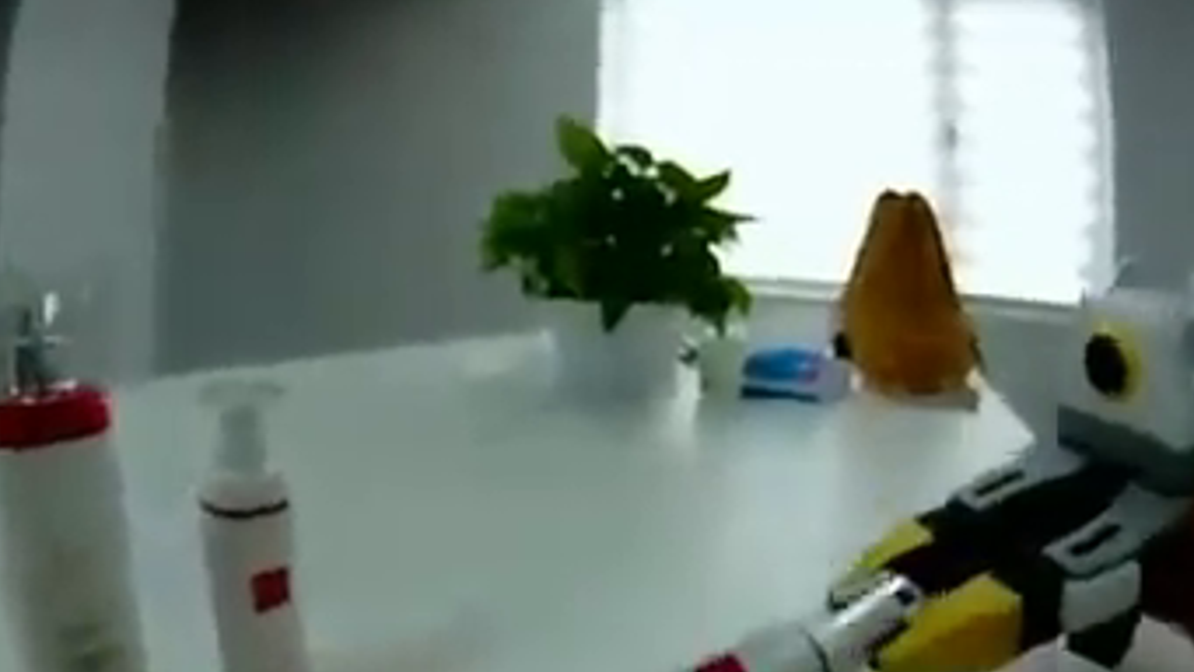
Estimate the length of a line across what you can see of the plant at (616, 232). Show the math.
Physical span ≈ 34.1 cm
Endpoints: (502, 192), (723, 270)
Apparent span = √((723 - 502)² + (270 - 192)²) = 234 px
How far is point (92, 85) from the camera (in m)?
2.340
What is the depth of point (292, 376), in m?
1.111
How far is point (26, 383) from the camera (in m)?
0.175
